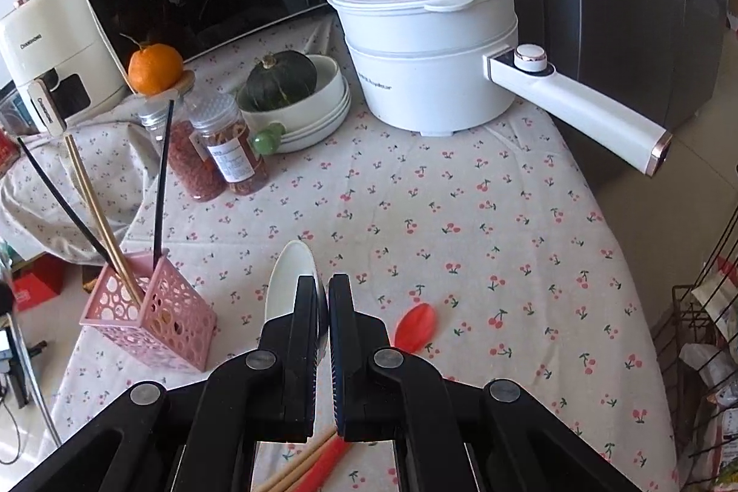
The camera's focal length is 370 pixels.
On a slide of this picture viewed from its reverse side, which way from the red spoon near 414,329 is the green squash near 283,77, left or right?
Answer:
right
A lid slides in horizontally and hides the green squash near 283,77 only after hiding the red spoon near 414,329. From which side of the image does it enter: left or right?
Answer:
right
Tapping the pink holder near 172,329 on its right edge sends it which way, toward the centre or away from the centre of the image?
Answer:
away from the centre
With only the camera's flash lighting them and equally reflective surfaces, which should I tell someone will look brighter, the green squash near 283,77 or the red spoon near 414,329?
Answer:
the red spoon
